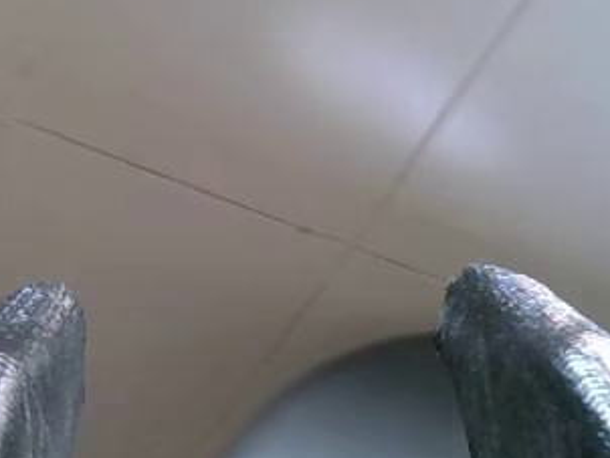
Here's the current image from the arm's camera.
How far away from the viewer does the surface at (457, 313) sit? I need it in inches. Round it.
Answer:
~4 inches.
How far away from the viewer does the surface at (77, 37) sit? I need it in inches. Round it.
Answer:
~15 inches.
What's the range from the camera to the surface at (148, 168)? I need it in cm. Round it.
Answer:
~42 centimetres.
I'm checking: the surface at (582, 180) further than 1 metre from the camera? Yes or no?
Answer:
No.
